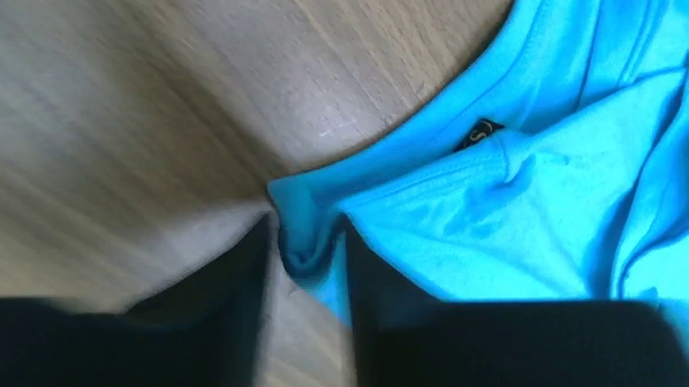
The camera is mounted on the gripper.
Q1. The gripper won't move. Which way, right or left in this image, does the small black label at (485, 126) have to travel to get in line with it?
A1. Left

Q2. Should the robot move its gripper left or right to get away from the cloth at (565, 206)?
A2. Left

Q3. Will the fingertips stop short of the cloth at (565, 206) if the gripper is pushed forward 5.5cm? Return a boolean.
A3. False

